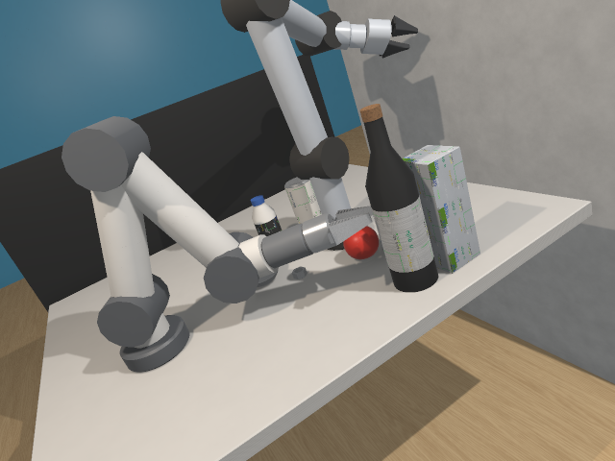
The range from the camera to the bottle at pixel <264, 217> is 1.000 m.
From the look of it, the can at pixel <302, 199> is 1.053 m from the camera.
In this image, the depth of the box at pixel <445, 205> is roughly 0.691 m.
The photo places the point at <403, 277> at a depth of 0.714 m.
